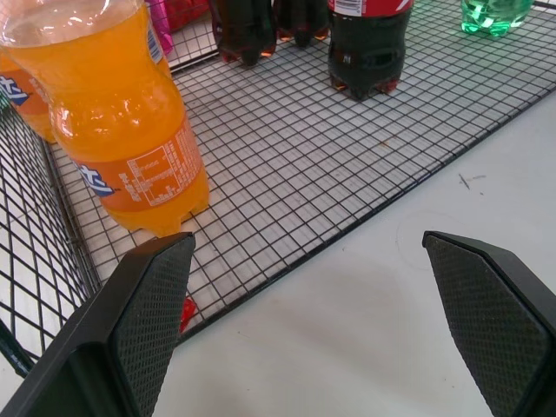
Q1. Tell which is farther away: the spot at (x=482, y=122) or the spot at (x=502, y=307). Tell me briefly.
A1. the spot at (x=482, y=122)

Q2. Give me the depth of the orange-drink bottle near (x=122, y=122). Tell me briefly.
A2. It's about 15.5 cm away.

Q3. Quick one: the spot at (x=287, y=35) or the spot at (x=342, y=37), which is farther out from the camera? Tell me briefly.
A3. The spot at (x=287, y=35) is the farther one.

